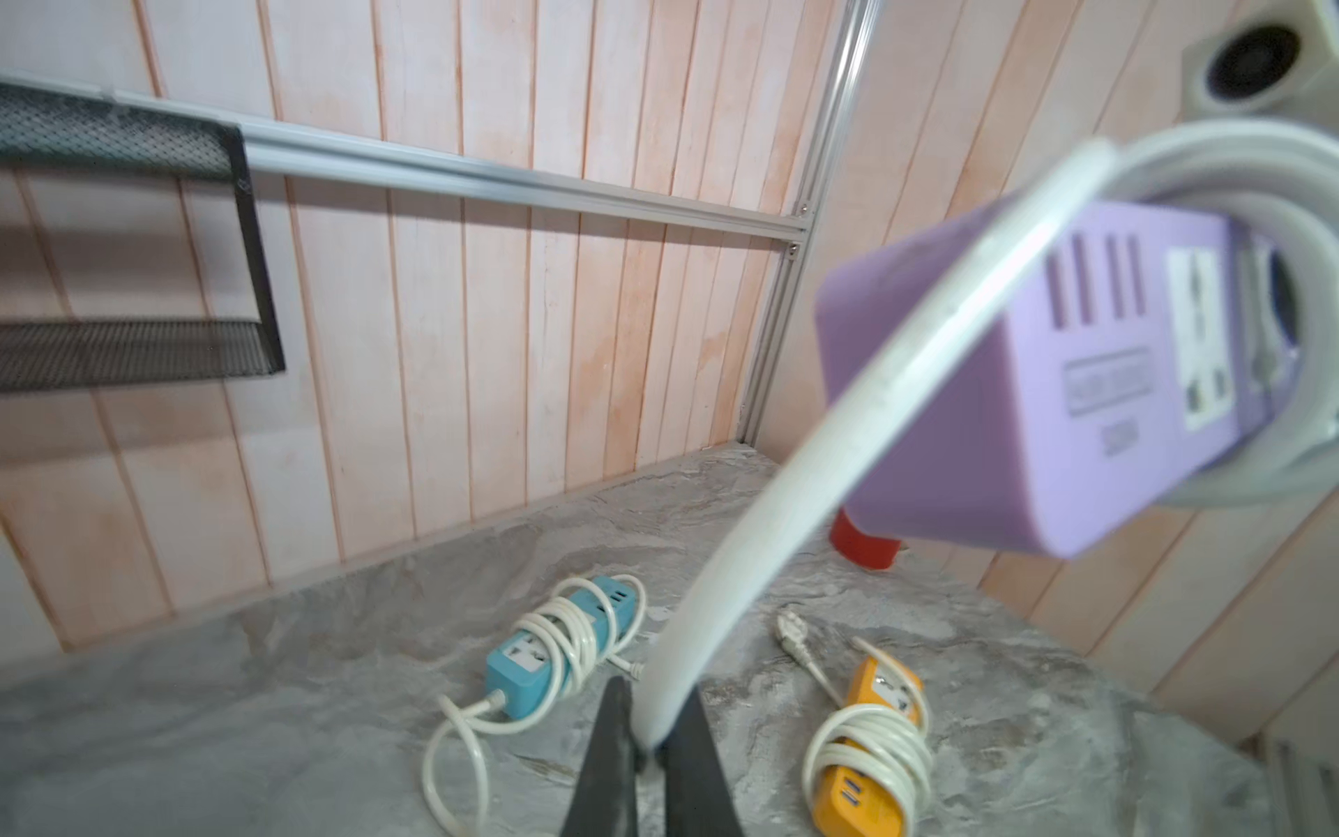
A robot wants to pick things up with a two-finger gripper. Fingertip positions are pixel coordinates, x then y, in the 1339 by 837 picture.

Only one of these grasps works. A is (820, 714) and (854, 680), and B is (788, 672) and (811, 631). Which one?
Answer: B

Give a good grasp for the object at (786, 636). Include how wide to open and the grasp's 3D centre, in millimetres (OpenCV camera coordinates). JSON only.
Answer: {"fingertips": [[787, 671], [809, 630]], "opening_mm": 65, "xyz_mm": [148, 217, 492]}

